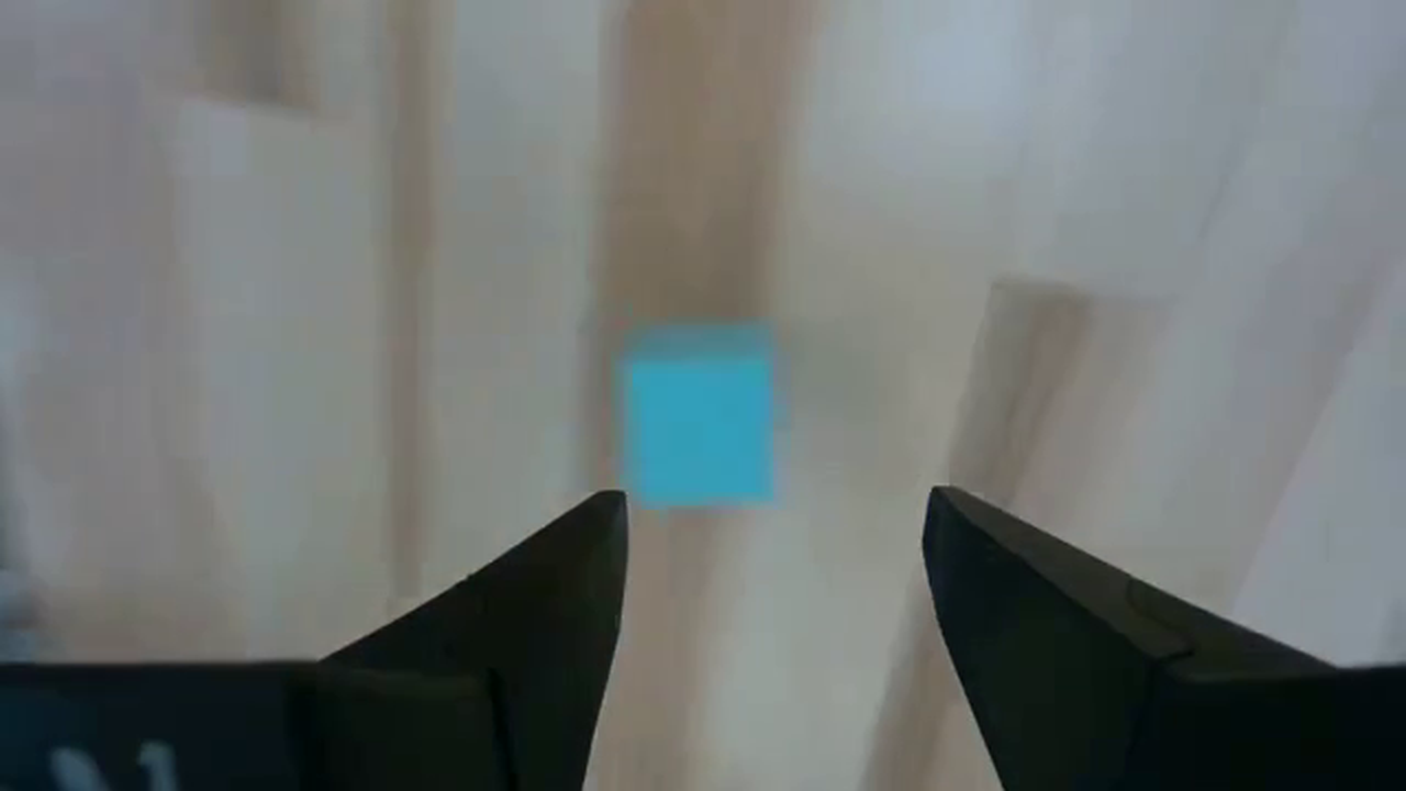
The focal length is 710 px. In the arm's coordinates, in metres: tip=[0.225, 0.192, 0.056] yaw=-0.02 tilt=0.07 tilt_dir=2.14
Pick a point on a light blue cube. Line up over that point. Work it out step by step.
Light blue cube: pixel (701, 418)
Spot straight below the gripper: (774, 440)
Error right in the picture: about -0.014 m
Error up in the picture: about 0.005 m
Picture right, in the arm's axes = (cos(yaw), sin(yaw)) = (cos(-0.02), sin(-0.02)) = (1.000, -0.020)
Picture up, in the arm's axes = (-sin(yaw), cos(yaw)) = (0.020, 1.000)
Move = error right * picture right + error up * picture up = -0.014 * (1.000, -0.020) + 0.005 * (0.020, 1.000) = (-0.014, 0.005) m
New position = tip + move = (0.225, 0.192) + (-0.014, 0.005) = (0.211, 0.197) m
Distance to move = sqrt((-0.014)^2 + 0.005^2) = 0.015 m
Lined up to begin with (within 0.02 m)? 0.015 < 0.02, so yes
